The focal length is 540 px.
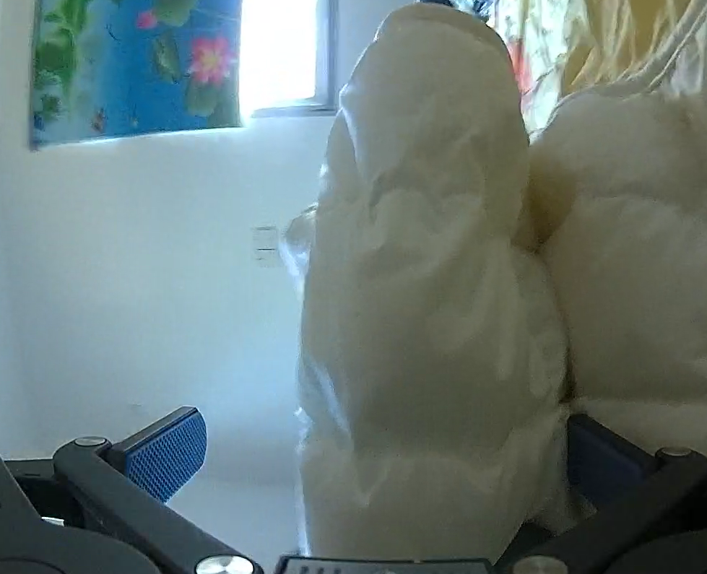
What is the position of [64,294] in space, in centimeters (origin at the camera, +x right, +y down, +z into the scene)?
(-144.4, 4.0, 241.2)

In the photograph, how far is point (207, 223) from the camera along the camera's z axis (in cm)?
229.4

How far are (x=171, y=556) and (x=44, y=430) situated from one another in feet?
10.430

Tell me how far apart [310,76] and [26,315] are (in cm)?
188.1

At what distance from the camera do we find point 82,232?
2.330 m

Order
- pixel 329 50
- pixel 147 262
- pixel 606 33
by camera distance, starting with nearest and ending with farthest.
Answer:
1. pixel 606 33
2. pixel 329 50
3. pixel 147 262

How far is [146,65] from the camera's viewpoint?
2121 mm

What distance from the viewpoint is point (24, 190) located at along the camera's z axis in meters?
2.297

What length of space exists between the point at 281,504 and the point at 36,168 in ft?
6.752

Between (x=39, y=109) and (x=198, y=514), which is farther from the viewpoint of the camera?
(x=198, y=514)

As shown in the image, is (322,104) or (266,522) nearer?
(322,104)

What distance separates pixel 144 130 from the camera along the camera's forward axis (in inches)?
86.53

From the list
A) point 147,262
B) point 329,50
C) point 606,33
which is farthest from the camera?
point 147,262

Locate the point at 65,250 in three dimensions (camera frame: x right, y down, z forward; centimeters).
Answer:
(-140.9, -17.8, 235.6)

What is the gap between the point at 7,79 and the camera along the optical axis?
7.044ft

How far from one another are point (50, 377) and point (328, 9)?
89.80 inches

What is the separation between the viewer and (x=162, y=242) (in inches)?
91.48

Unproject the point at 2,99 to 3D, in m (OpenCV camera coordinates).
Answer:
(-1.788, -0.935, 2.176)

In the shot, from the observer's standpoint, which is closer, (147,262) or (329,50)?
(329,50)

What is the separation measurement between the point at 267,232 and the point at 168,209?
18.48 inches

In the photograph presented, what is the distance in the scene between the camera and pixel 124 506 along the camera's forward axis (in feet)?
0.228

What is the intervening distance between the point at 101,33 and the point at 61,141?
21.34 inches

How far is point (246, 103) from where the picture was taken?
85.21 inches
